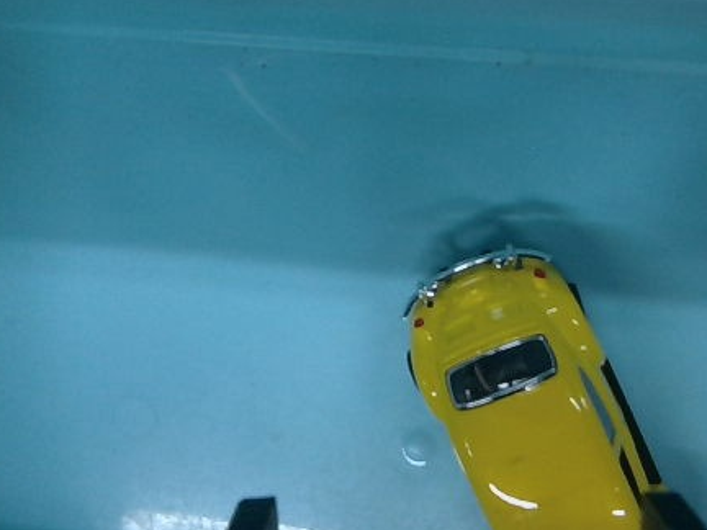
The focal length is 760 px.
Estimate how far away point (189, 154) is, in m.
0.207
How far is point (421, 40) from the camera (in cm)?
18.7
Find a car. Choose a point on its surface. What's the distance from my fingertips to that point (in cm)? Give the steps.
Where the fingertips would meet: at (456, 525), depth ≈ 16.0 cm
Car: at (508, 365), depth ≈ 17.3 cm
Forward = object depth − fingertip depth = 17.3 − 16.0 = 1.3 cm
Right of the fingertips ≈ 1.3 cm
Down from the fingertips ≈ -3.2 cm
Straight-line distance = √(forward² + right² + down²) = √(1.3² + 1.3² + (-3.2)²) = 3.7 cm
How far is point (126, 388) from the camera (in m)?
0.228
